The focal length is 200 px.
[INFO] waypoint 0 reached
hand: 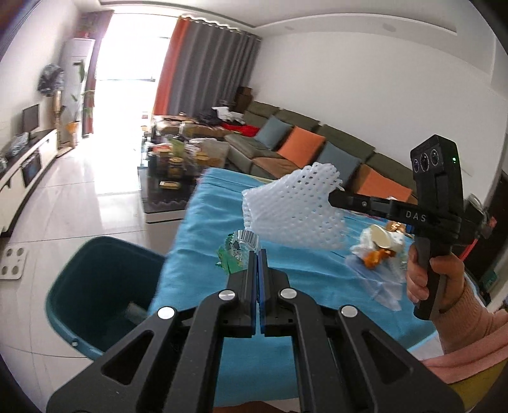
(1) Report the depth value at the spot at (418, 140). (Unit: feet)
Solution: About 4 ft
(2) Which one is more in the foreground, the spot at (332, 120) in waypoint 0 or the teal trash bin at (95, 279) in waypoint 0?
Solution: The teal trash bin at (95, 279) in waypoint 0
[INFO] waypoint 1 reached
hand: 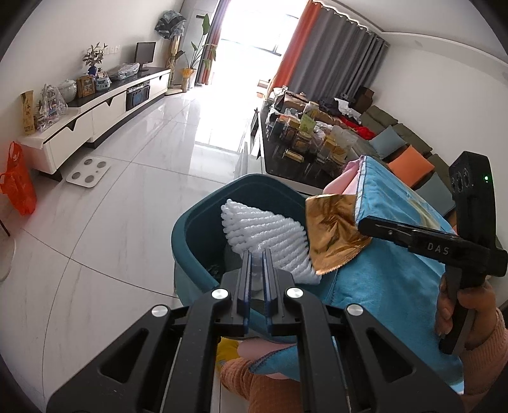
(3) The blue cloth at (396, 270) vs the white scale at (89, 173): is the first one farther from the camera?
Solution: Nope
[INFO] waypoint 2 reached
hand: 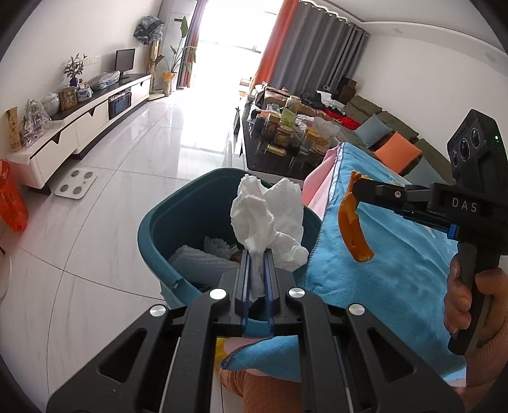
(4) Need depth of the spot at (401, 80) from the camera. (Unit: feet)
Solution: About 6 ft
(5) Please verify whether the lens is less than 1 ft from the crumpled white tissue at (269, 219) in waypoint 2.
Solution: Yep
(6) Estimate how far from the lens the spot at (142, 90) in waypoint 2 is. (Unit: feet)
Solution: About 6 ft
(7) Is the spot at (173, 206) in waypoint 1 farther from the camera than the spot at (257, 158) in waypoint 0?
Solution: Nope
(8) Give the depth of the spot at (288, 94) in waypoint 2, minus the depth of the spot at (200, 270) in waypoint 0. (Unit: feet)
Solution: 7 ft
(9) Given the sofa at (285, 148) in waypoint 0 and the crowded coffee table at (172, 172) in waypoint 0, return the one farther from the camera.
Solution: The sofa
